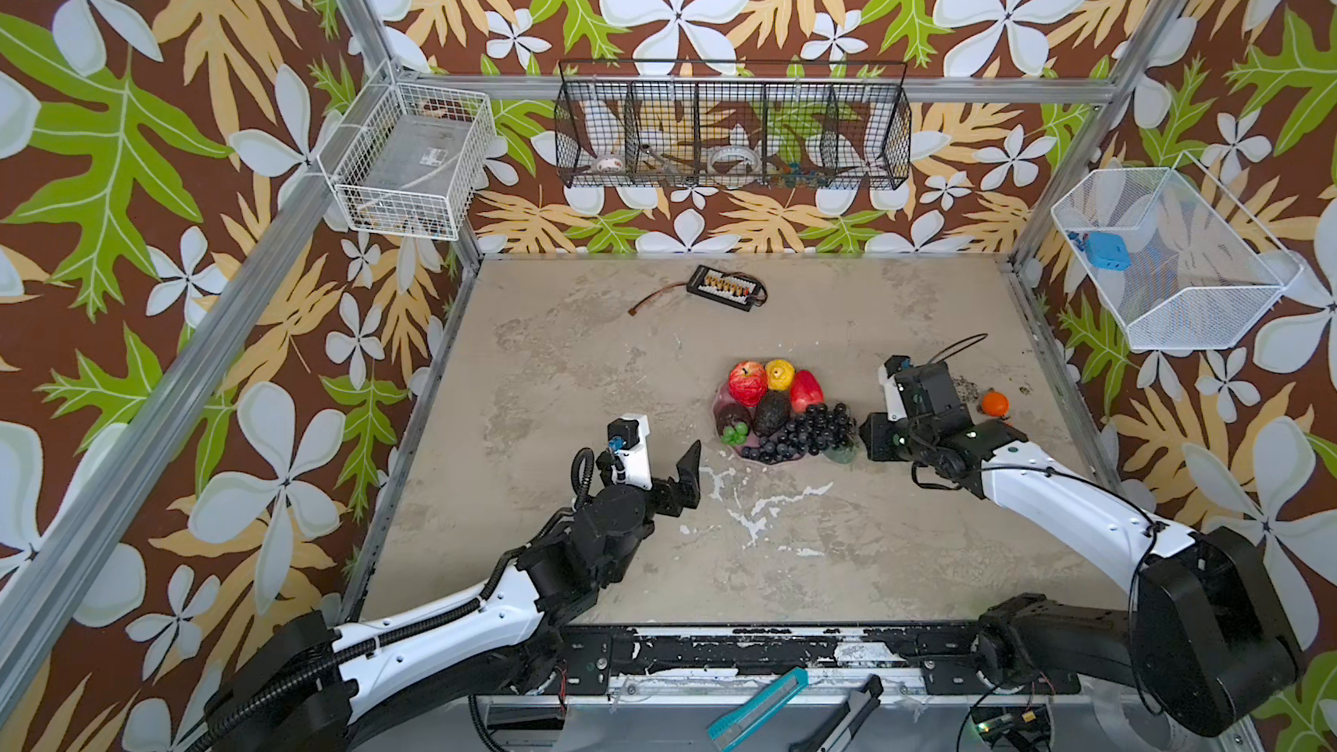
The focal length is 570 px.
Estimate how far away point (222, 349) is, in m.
0.595
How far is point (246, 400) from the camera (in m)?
0.657
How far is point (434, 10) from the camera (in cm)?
86.4
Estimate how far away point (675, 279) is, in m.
1.193
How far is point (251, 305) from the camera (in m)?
0.631
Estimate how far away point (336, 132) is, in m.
0.799
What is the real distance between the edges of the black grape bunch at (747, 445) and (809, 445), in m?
0.100
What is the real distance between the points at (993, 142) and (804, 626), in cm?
87.5
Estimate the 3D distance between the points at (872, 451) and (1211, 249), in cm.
53.2
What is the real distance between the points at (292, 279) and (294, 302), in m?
0.029
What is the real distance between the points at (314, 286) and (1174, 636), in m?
0.987
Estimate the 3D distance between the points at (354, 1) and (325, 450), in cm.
64.1
